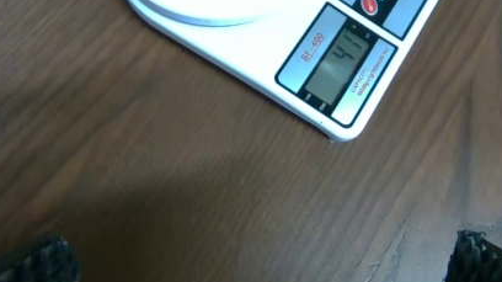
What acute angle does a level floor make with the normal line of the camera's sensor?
73°
